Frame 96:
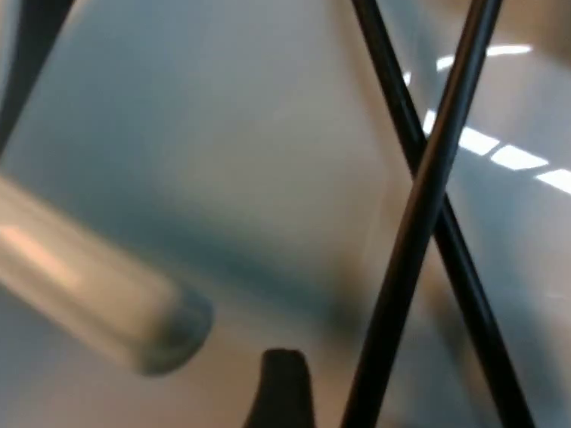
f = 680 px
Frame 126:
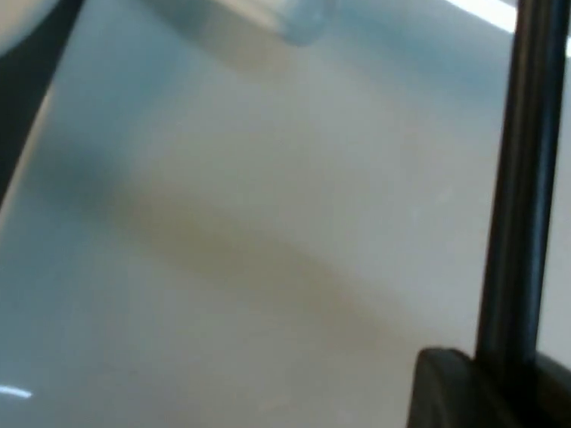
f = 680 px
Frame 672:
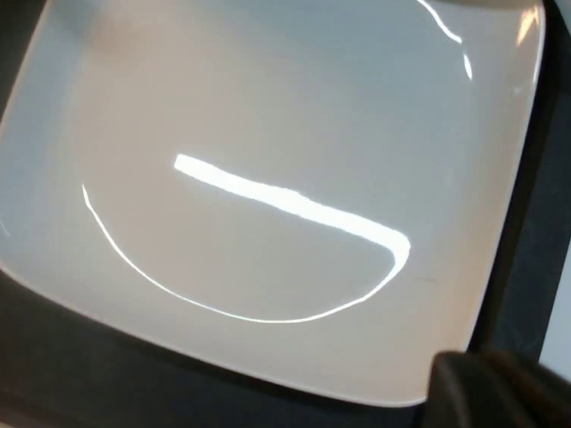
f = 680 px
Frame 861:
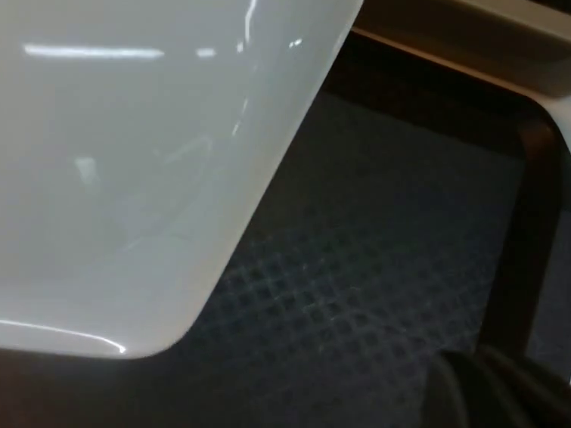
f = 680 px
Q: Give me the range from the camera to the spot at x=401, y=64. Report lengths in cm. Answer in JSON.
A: {"value_cm": 40.5}
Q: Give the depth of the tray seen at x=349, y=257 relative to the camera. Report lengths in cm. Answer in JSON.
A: {"value_cm": 36.6}
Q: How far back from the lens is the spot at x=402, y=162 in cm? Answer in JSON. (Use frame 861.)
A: {"value_cm": 38.8}
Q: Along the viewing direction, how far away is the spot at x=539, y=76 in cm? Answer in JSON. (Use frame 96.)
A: {"value_cm": 14.4}
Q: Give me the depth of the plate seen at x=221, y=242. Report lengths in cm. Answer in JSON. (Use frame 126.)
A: {"value_cm": 17.5}
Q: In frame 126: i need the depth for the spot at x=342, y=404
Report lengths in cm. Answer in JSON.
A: {"value_cm": 18.3}
